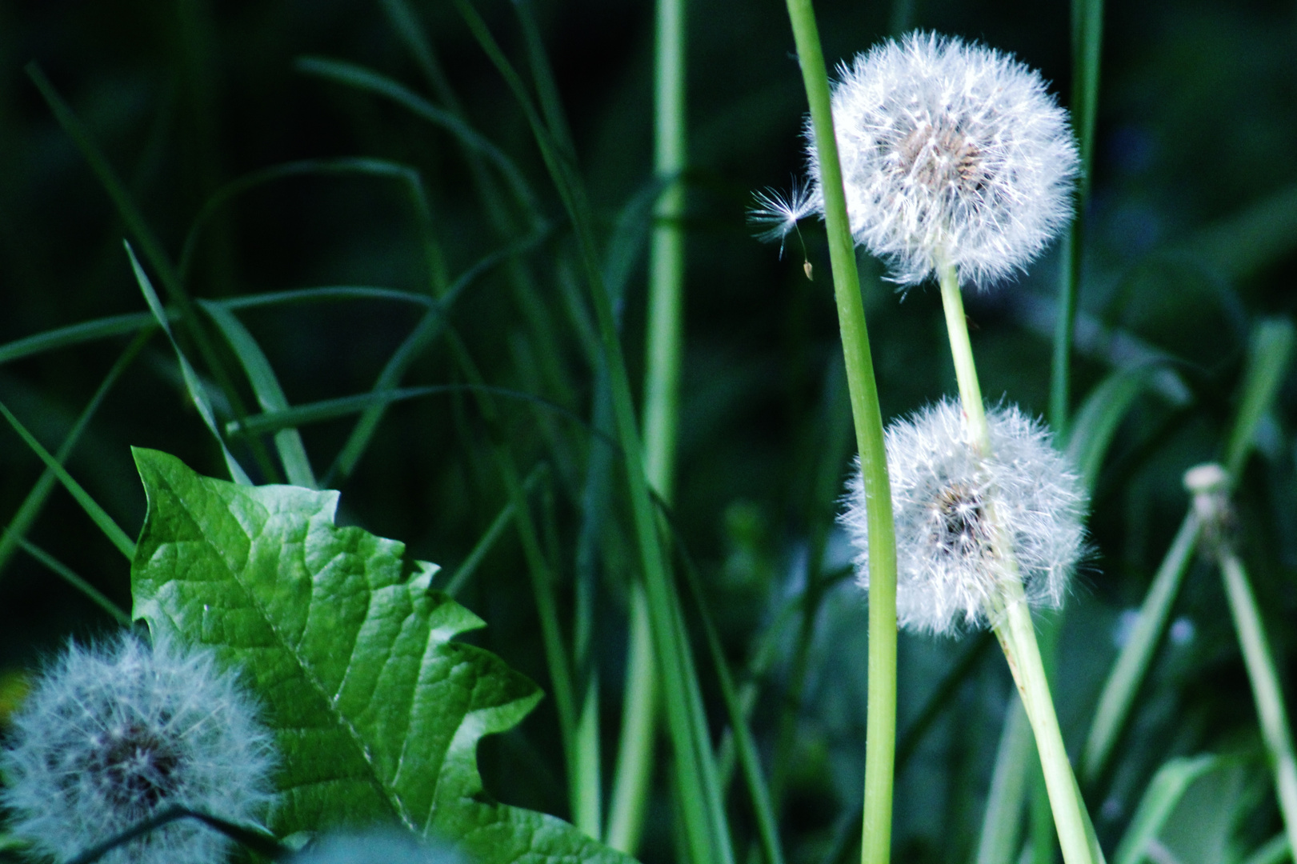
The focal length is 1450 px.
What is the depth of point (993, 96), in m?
0.261
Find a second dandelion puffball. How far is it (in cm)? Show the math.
Location: (971, 518)
Edges: (866, 586), (1057, 453)
Size in the image = √((1057 − 866)² + (586 − 453)²) = 233 px
Real size ≈ 4.1 cm
Distance = focal length × real size ÷ size in the image = 1450 × 4.1 ÷ 233 = 25.5 cm
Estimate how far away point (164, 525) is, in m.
0.266
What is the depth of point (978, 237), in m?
0.256
